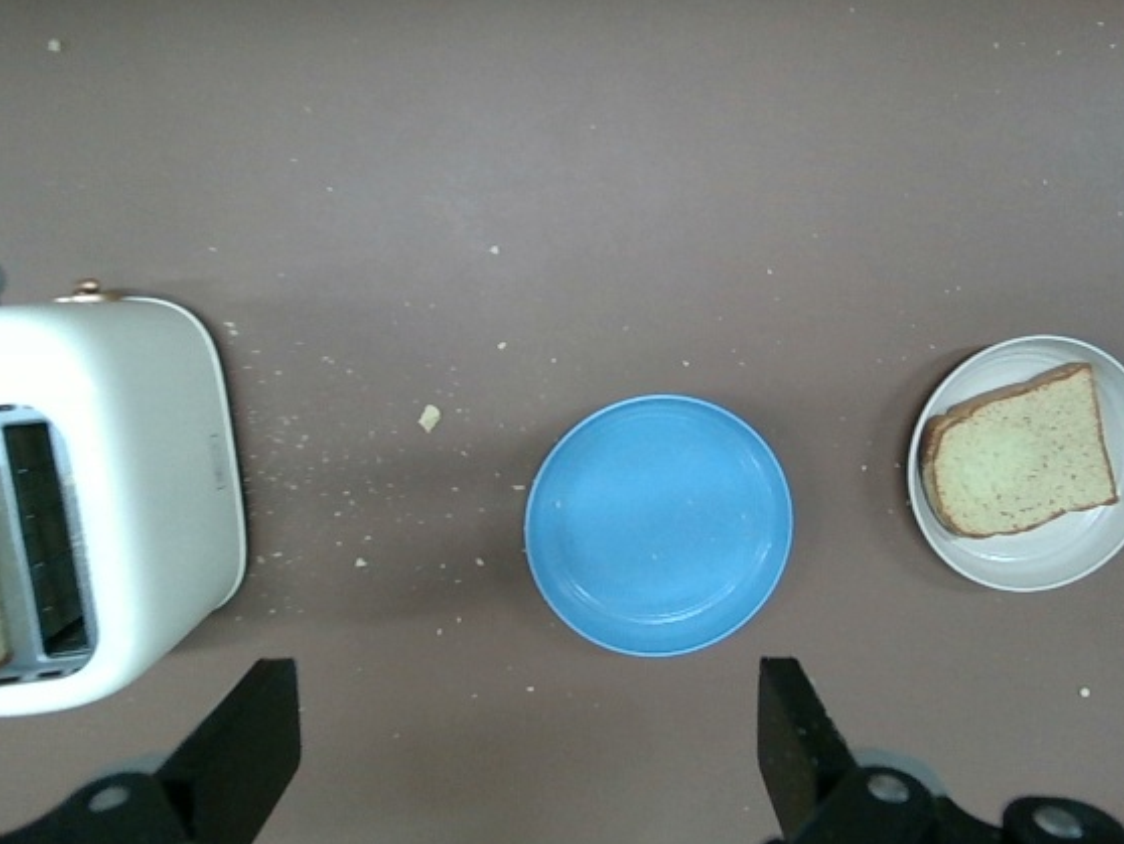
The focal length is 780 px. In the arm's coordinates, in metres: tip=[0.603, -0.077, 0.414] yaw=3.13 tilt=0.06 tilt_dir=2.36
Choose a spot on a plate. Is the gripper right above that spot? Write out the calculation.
Plate: pixel (661, 506)
Going straight down, the gripper lands at: (542, 391)
Gap right in the picture: about 0.087 m
Gap up in the picture: about -0.090 m
Picture right, in the arm's axes = (cos(yaw), sin(yaw)) = (cos(3.13), sin(3.13)) = (-1.000, 0.012)
Picture up, in the arm's axes = (-sin(yaw), cos(yaw)) = (-0.012, -1.000)
Move = gap right * picture right + gap up * picture up = 0.087 * (-1.000, 0.012) + (-0.090) * (-0.012, -1.000) = (-0.086, 0.091) m
Target = tip + move = (0.603, -0.077) + (-0.086, 0.091) = (0.517, 0.014) m
Distance to move = sqrt((-0.086)^2 + 0.091^2) = 0.125 m
Lined up (within 0.02 m)? 0.125 >= 0.02, so no
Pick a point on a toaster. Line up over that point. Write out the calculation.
Toaster: pixel (83, 399)
Going straight down, the gripper lands at: (542, 391)
Gap right in the picture: about -0.239 m
Gap up in the picture: about 0.025 m
Picture right, in the arm's axes = (cos(yaw), sin(yaw)) = (cos(3.13), sin(3.13)) = (-1.000, 0.012)
Picture up, in the arm's axes = (-sin(yaw), cos(yaw)) = (-0.012, -1.000)
Move = gap right * picture right + gap up * picture up = -0.239 * (-1.000, 0.012) + 0.025 * (-0.012, -1.000) = (0.239, -0.028) m
Target = tip + move = (0.603, -0.077) + (0.239, -0.028) = (0.842, -0.105) m
Distance to move = sqrt(0.239^2 + (-0.028)^2) = 0.241 m
Lined up already (within 0.02 m)? 0.241 >= 0.02, so no
